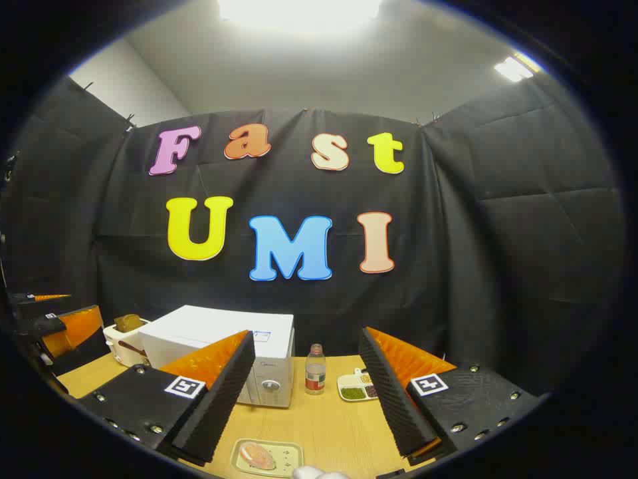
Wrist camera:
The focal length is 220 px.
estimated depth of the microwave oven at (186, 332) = 416 millimetres.
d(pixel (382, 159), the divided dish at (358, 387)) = 1116 millimetres.
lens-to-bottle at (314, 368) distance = 472 millimetres.
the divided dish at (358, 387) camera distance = 498 millimetres.
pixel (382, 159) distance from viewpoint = 995 millimetres.
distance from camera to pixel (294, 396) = 467 millimetres.
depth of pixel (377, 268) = 909 millimetres.
